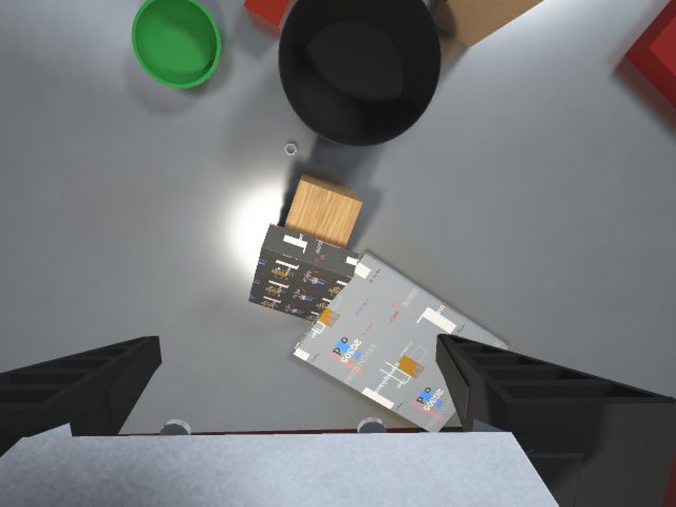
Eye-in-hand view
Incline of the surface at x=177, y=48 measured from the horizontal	0 deg
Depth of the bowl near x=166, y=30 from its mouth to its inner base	2.7 centimetres
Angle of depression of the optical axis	75 deg
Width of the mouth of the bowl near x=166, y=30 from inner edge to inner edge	7.8 centimetres
